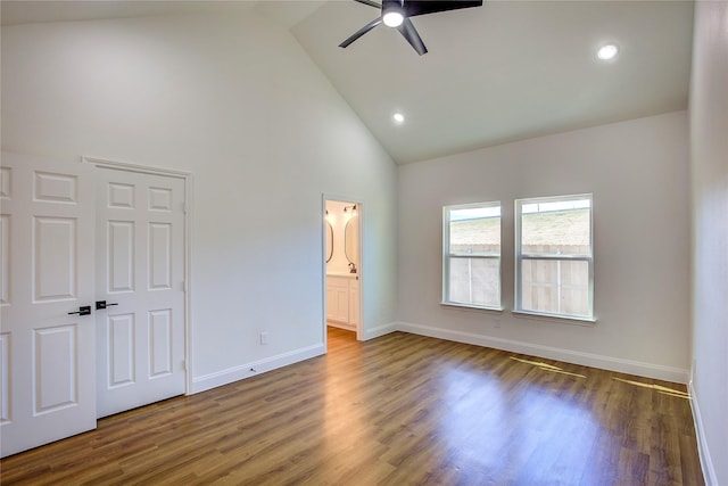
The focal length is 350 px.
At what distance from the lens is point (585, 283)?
172 inches

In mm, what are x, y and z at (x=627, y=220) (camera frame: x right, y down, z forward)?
(3029, -262, 4047)

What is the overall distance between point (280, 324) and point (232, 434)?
5.36 feet

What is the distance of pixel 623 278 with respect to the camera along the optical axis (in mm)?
4074

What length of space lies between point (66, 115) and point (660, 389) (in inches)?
237

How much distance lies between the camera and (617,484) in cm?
219

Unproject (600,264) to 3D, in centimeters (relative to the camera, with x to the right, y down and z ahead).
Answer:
(284, 26, 423)

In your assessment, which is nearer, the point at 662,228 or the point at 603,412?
the point at 603,412

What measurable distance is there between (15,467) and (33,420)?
1.02 feet

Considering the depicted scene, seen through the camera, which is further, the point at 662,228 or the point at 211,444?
the point at 662,228

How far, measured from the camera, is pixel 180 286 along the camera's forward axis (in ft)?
11.4

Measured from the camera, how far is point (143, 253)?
324 centimetres

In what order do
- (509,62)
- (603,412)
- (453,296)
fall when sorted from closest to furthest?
(603,412) < (509,62) < (453,296)

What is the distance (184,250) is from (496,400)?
337 centimetres

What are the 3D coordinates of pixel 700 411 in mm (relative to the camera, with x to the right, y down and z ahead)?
(2534, 1269, 2652)

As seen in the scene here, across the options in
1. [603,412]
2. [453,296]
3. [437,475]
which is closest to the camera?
[437,475]

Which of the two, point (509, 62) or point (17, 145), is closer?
point (17, 145)

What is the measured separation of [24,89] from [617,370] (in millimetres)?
6265

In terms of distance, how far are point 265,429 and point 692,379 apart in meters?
3.88

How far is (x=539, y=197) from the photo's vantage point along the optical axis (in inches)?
184

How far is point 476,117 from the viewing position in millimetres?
4648

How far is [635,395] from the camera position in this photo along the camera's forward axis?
3465mm

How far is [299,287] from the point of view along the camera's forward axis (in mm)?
4566
